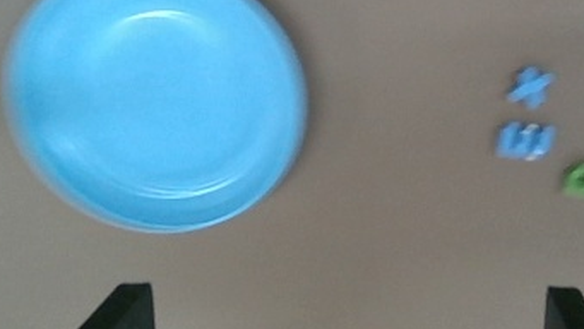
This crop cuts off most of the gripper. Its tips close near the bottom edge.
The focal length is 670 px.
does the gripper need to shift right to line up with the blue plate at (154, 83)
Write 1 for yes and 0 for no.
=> 0
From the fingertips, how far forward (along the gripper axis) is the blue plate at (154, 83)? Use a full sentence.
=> Counting only the direction the gripper points, the blue plate at (154, 83) is ahead of the jaw tips by 31.3 cm.
